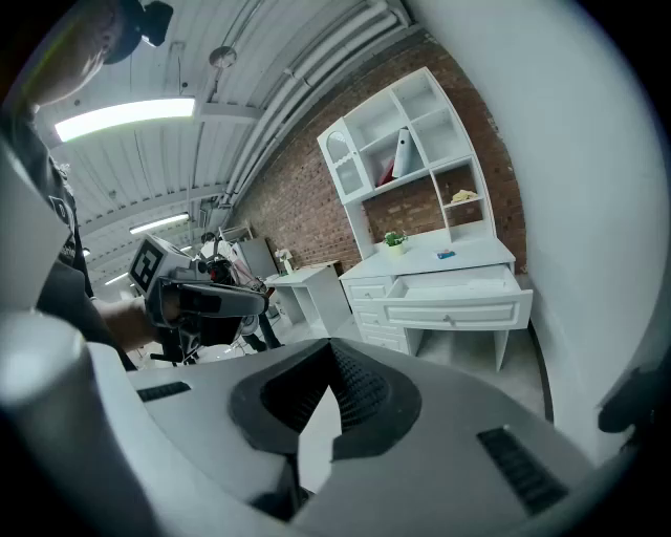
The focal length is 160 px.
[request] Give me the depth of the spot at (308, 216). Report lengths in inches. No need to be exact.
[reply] 82 in
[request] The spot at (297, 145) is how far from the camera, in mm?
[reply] 1749 mm
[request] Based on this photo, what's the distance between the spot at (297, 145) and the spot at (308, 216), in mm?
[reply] 969 mm
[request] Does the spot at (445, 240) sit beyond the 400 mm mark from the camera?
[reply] yep
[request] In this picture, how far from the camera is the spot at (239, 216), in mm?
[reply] 3561 mm
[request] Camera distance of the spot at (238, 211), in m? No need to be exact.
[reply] 3.50 m
